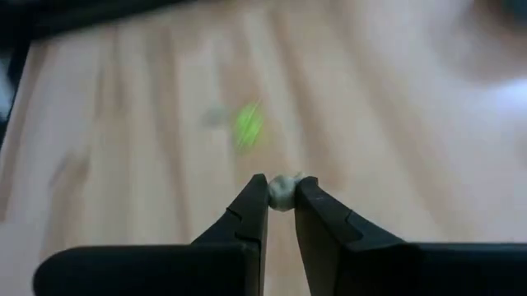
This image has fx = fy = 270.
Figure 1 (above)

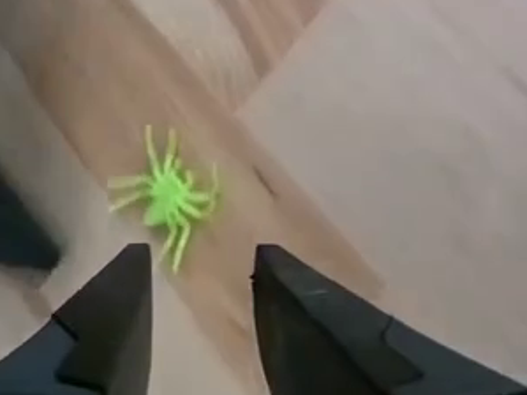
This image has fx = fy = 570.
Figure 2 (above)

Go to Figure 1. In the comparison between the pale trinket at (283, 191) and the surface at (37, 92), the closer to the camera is the pale trinket at (283, 191).
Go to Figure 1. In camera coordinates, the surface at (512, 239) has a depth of 183 millimetres.
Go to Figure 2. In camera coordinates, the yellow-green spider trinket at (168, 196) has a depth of 141 millimetres.
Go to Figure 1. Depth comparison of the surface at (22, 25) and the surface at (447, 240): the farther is the surface at (22, 25).
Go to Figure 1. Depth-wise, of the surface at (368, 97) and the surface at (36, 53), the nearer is the surface at (368, 97).
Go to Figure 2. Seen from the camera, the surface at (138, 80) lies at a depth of 142 millimetres.
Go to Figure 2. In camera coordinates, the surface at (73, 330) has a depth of 69 millimetres.
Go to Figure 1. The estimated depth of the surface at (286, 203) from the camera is 104 millimetres.
